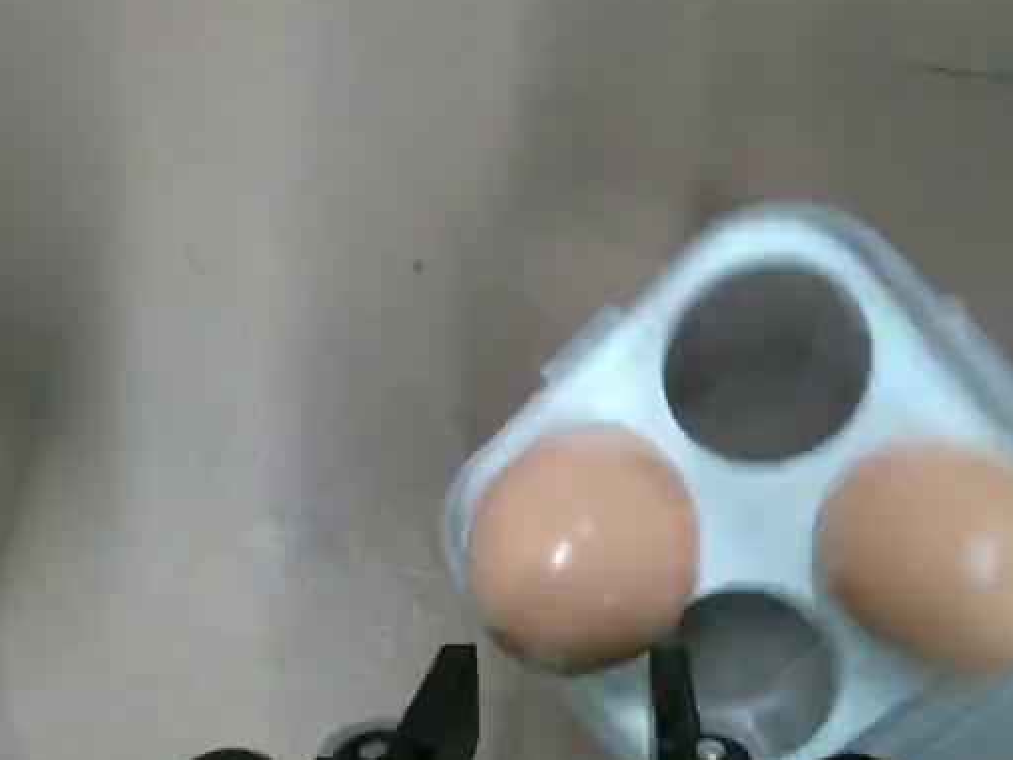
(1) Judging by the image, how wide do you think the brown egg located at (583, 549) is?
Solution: The brown egg located at (583, 549): about 0.040 metres.
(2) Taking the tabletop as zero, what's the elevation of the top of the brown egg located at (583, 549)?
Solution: It reaches 0.067 metres.
